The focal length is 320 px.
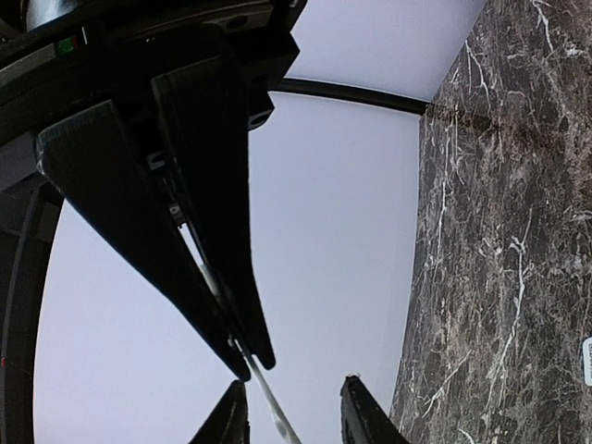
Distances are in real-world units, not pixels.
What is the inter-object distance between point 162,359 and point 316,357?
0.35m

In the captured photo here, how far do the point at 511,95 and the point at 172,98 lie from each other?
42.5 centimetres

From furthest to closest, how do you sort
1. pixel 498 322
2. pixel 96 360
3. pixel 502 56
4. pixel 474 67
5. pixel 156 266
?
pixel 96 360
pixel 474 67
pixel 502 56
pixel 498 322
pixel 156 266

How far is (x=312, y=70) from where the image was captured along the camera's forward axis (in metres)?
0.76

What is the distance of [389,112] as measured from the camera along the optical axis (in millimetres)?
786

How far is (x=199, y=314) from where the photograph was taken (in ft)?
0.22

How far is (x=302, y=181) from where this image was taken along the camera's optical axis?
0.75m

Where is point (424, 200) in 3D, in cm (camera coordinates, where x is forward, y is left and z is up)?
(63.7, -29.0, 4.9)

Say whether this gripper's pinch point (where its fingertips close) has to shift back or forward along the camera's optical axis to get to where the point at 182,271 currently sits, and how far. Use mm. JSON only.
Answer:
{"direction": "back", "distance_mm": 29}

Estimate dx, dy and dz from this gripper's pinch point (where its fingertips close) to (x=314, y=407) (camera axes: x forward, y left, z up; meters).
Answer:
(0.521, -0.055, -0.348)

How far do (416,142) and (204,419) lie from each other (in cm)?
85.0

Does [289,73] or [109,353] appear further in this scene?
[289,73]

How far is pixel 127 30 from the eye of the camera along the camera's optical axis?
0.180 feet

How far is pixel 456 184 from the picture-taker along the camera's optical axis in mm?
479

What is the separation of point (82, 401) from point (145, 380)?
0.22m

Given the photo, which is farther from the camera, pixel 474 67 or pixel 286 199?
pixel 286 199

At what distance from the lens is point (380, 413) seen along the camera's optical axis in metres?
0.07

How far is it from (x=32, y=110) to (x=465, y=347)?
464 millimetres

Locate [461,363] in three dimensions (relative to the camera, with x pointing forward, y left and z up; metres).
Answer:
(0.356, -0.233, -0.190)

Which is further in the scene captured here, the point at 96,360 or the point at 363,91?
the point at 363,91

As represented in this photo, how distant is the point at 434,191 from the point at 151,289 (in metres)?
0.66

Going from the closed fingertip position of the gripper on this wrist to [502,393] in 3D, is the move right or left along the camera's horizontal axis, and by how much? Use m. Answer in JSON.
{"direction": "right", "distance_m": 0.225}

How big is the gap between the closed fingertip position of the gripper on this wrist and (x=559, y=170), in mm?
310

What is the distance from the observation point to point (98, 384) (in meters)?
0.63

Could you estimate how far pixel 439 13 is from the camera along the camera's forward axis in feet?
1.57

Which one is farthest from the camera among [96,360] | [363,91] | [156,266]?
[363,91]

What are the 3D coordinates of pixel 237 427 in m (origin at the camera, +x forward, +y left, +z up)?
(0.074, 0.014, -0.056)
